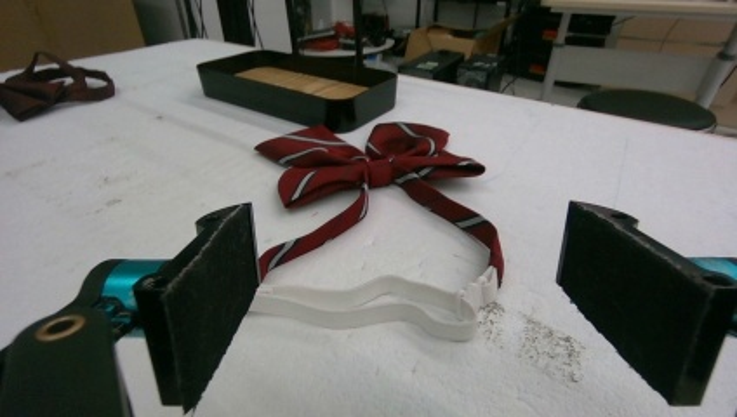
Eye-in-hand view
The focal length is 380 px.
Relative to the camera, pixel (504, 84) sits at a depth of 2475 millimetres.
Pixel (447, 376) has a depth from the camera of 140 millimetres.
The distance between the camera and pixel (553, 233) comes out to 209 millimetres.
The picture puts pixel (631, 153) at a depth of 289 millimetres.
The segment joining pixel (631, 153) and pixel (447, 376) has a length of 252 millimetres.
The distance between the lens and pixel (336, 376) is 140 millimetres.
